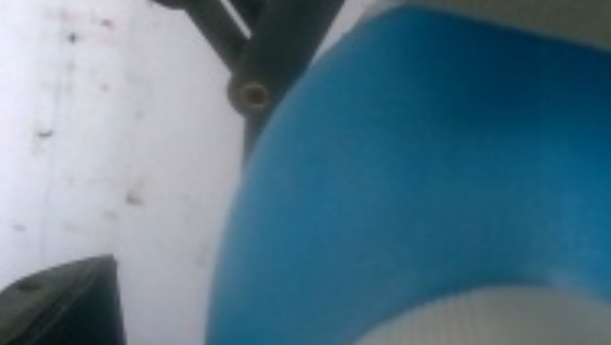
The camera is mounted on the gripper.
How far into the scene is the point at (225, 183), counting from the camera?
33.9 cm
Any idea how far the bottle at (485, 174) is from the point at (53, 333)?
6.2 cm
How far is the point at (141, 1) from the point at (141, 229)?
10.5 cm
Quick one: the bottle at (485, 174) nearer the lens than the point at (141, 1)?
Yes
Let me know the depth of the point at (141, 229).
34.7 cm
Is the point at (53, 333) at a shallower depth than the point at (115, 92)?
Yes
